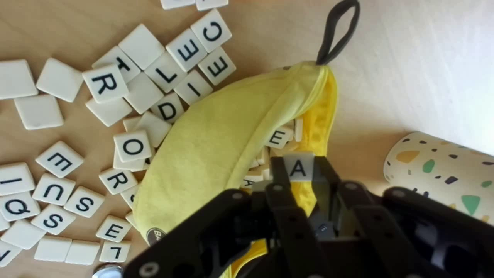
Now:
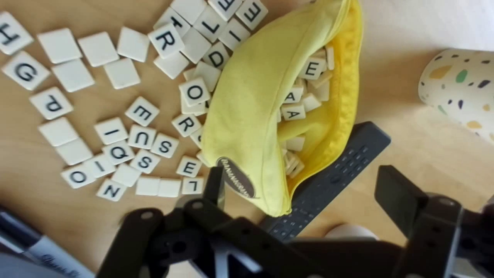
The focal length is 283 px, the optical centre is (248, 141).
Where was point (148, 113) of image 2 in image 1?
[67, 163]
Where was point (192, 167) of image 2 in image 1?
[117, 231]
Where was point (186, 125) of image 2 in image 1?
[118, 181]
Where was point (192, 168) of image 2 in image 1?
[118, 231]
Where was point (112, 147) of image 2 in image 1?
[8, 200]
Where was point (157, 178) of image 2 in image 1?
[68, 240]
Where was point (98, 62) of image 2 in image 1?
[7, 95]
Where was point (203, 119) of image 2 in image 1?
[140, 176]
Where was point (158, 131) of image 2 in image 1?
[77, 185]
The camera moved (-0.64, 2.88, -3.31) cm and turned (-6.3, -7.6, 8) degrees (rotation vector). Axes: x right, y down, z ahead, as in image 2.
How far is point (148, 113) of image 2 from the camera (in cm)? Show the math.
Same point in image 1: (67, 163)
Lens distortion: small
With the camera's turn undone = (67, 163) rotated by (6.3, 7.6, -8) degrees = (119, 152)
Disparity in y = 152 − 113 = 39 px
Pixels from centre = 152 − 141 = 11 px
Depth = (focal length × move down − pixels from centre × move ahead) ÷ disparity = (283 × 2.88 − 11 × (-3.31)) ÷ 39 = (815.04 − (-36.41)) ÷ 39 = 851.45 ÷ 39 = 21.8 cm
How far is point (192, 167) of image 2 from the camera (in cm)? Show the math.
Same point in image 1: (117, 231)
Lens distortion: small
With the camera's turn undone = (117, 231) rotated by (6.3, 7.6, -8) degrees = (174, 208)
Disparity in y = 208 − 167 = 41 px
Pixels from centre = 208 − 141 = 67 px
Depth = (focal length × move down − pixels from centre × move ahead) ÷ disparity = (283 × 2.88 − 67 × (-3.31)) ÷ 41 = (815.04 − (-221.77)) ÷ 41 = 1036.81 ÷ 41 = 25.3 cm
